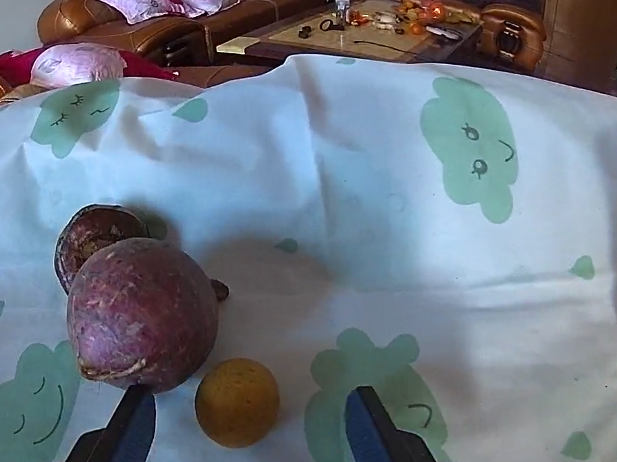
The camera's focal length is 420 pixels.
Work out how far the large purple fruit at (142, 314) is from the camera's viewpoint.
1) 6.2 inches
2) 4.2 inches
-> 2
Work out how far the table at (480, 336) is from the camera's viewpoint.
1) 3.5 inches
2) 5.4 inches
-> 2
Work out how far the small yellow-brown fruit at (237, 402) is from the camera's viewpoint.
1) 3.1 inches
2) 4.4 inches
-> 2
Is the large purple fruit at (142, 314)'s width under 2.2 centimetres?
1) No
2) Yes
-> 1
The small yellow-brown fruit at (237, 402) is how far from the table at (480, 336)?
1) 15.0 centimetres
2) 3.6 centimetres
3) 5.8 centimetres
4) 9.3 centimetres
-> 4
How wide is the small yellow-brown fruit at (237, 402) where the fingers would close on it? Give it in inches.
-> 1.0 inches.
